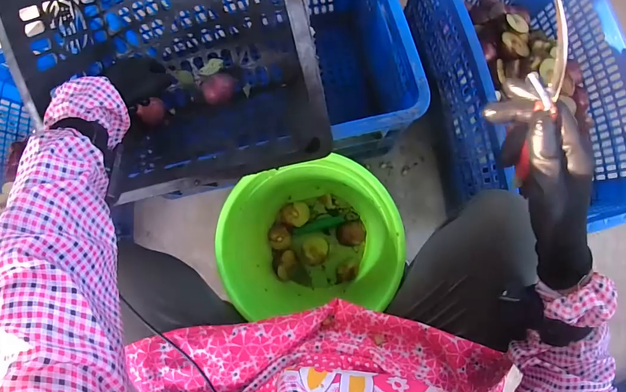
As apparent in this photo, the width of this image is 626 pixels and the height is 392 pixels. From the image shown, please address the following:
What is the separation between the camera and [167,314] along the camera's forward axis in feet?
1.45

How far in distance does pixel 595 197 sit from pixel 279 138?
2.209 ft

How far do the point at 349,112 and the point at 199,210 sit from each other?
40.7 cm

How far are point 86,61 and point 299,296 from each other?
0.61 meters

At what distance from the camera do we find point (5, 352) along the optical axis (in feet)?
0.52

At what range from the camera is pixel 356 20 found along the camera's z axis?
0.71m

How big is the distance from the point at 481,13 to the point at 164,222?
0.87 meters

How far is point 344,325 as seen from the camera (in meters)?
0.45

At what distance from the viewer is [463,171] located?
2.083 ft

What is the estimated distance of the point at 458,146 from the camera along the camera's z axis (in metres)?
0.63

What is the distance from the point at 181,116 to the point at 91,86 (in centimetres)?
28.4

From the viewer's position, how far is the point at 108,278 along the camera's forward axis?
0.968 ft

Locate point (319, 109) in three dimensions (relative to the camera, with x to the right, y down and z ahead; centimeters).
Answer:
(0.8, -9.1, 38.2)

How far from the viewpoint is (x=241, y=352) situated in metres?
0.42

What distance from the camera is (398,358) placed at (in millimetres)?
397

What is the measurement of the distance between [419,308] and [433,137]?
0.44 m

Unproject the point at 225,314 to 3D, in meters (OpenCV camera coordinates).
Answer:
(-0.128, 0.173, 0.507)

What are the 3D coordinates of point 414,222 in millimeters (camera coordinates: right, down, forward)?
(215, 54, 756)
